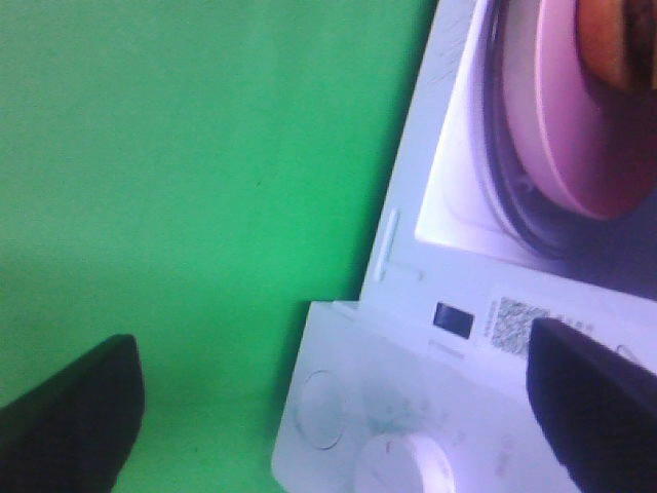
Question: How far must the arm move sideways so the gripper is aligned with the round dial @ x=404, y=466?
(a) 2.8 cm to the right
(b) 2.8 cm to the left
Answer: a

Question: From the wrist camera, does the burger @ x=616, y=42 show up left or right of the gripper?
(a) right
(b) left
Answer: a

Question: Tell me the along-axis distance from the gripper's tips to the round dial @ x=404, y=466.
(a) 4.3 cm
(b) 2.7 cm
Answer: a

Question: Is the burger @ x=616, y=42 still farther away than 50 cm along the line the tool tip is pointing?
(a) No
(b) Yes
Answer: a

